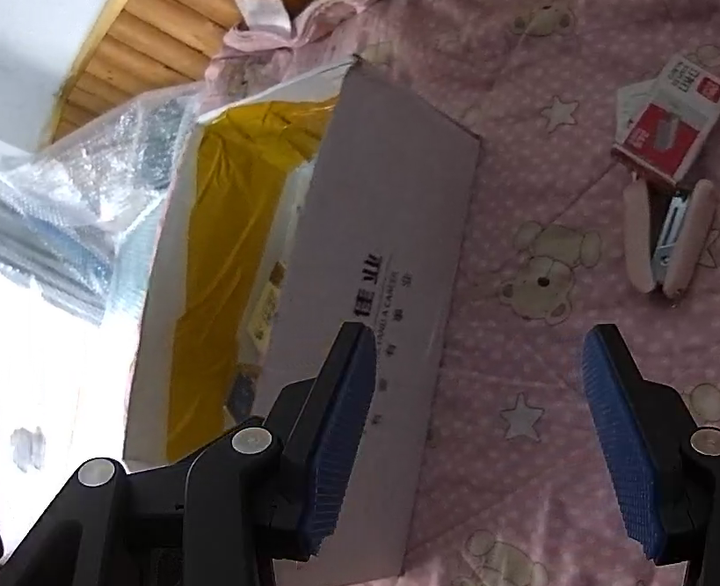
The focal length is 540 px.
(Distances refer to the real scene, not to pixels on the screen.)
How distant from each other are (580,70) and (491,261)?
0.444 feet

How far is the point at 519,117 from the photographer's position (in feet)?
1.089

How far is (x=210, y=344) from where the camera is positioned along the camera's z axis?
480 millimetres

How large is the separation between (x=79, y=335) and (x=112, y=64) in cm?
65.8

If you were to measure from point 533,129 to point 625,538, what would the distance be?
0.826ft

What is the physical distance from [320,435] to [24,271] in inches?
48.71

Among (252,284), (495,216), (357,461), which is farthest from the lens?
(252,284)

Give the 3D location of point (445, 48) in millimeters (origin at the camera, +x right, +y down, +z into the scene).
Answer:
(61, -184, 378)

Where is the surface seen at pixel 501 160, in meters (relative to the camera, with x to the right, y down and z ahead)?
(0.092, -0.086, 0.339)

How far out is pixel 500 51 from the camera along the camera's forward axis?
13.58 inches

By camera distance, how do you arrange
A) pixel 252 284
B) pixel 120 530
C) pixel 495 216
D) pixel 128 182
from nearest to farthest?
1. pixel 120 530
2. pixel 495 216
3. pixel 252 284
4. pixel 128 182

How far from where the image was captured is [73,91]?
93.9cm

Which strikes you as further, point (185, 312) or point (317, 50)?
point (317, 50)

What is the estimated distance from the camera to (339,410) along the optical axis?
98mm

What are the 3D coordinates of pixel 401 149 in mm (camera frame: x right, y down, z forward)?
(23, -83, 306)

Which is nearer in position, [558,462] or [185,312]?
[558,462]

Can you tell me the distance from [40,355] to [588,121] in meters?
1.258

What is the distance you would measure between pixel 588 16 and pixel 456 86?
0.121 metres

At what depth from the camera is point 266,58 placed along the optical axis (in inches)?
24.14

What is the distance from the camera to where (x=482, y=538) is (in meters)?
0.292

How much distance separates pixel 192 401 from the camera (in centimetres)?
47.1

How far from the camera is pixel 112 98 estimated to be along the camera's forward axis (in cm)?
94.2
